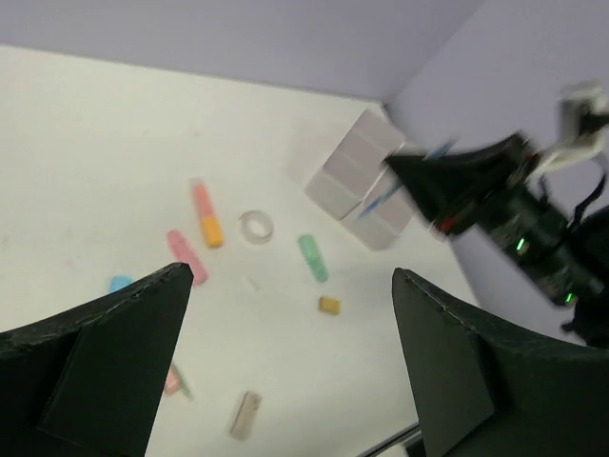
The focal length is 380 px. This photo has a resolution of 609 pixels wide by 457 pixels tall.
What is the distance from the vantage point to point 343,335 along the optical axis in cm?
59.6

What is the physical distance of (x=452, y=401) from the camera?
88 millimetres

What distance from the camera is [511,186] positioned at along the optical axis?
0.288m

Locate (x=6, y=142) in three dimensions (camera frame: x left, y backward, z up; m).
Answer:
(0.387, -0.479, 0.116)

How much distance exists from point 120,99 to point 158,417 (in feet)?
1.550

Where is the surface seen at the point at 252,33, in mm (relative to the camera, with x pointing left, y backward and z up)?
(92, -659, 351)

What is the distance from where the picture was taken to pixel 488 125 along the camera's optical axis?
78.7cm

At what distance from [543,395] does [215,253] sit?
0.525 m

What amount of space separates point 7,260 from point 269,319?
1.079ft

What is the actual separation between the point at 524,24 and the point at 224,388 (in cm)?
82.9

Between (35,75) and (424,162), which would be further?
(35,75)

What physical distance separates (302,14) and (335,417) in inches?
25.99

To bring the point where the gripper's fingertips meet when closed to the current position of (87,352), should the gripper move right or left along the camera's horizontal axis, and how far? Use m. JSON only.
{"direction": "left", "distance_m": 0.041}

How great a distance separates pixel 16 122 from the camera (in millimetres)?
496

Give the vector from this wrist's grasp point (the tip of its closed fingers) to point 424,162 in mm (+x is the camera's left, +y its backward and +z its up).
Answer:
(-116, -193, 80)

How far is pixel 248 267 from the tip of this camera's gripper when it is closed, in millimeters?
429

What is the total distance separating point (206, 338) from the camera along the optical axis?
1.610ft

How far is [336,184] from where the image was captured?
0.646 meters

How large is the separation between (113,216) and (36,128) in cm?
16.3

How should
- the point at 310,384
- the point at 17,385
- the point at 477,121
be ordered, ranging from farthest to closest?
the point at 477,121
the point at 310,384
the point at 17,385

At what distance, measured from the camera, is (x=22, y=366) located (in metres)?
0.063

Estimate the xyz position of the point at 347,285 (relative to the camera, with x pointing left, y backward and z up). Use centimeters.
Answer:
(-7.5, -64.6, -9.2)

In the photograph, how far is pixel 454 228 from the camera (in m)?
0.331

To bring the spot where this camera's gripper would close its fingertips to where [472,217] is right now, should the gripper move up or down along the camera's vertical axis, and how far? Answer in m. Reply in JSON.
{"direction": "up", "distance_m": 0.029}

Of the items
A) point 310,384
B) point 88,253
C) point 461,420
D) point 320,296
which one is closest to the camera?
point 461,420

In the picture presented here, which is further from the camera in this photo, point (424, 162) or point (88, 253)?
point (88, 253)

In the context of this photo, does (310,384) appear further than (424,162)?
Yes
